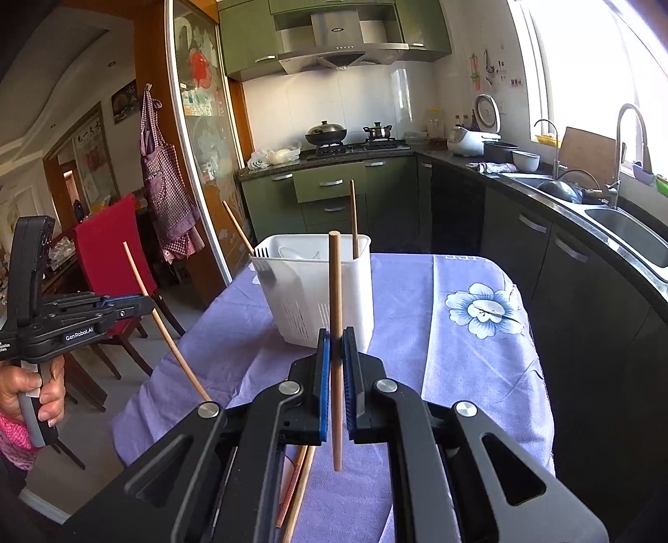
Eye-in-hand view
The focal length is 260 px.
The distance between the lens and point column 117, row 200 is 2.19 metres.
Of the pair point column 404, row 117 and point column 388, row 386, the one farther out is point column 404, row 117.
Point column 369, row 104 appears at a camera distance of 1.90 metres.
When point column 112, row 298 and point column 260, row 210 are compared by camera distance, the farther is point column 260, row 210.
